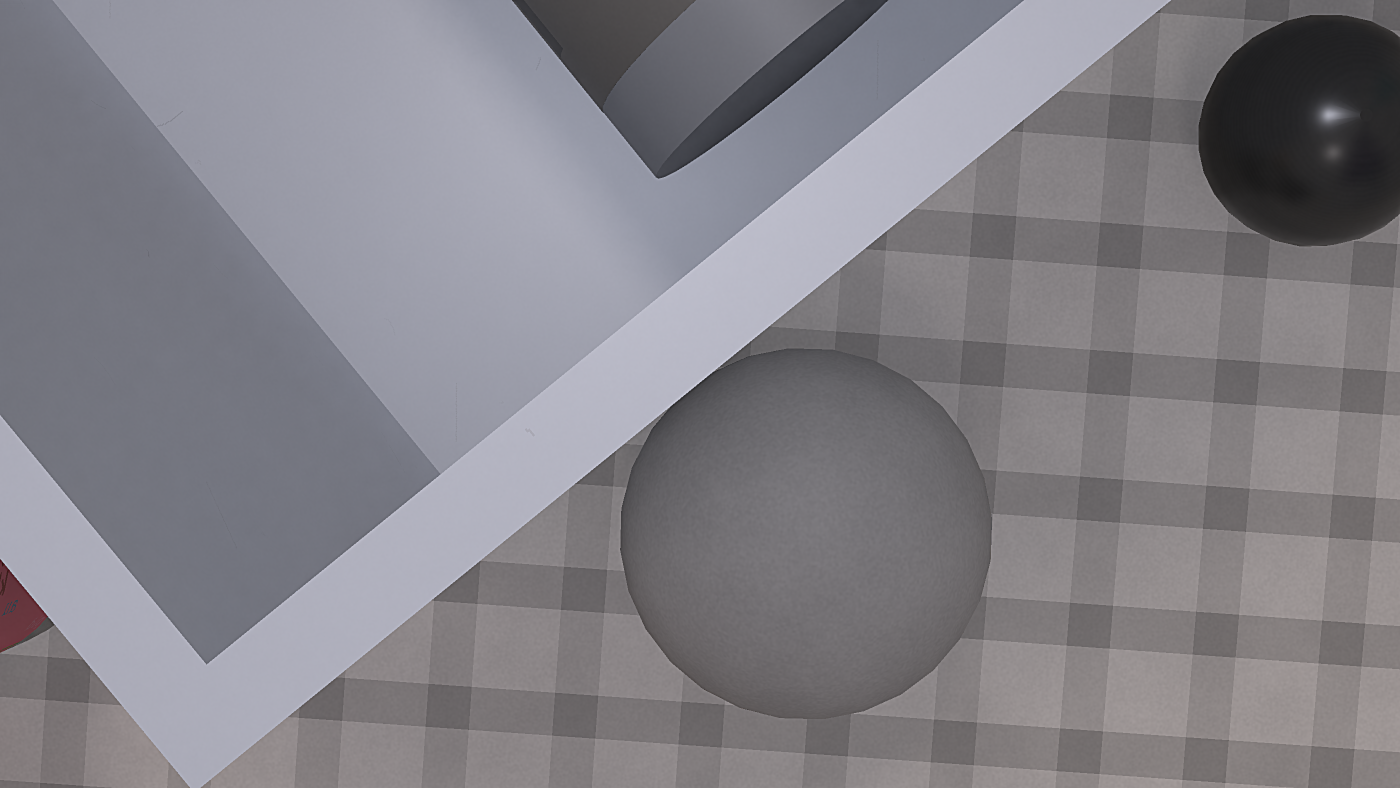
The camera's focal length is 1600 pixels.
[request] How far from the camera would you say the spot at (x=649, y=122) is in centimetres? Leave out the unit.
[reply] 27.0
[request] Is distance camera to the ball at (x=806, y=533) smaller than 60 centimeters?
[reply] yes
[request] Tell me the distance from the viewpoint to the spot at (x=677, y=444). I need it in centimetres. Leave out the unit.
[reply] 27.1
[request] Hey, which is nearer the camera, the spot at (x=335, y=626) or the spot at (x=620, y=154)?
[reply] spot at (x=335, y=626)
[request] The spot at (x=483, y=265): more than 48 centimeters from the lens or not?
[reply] no
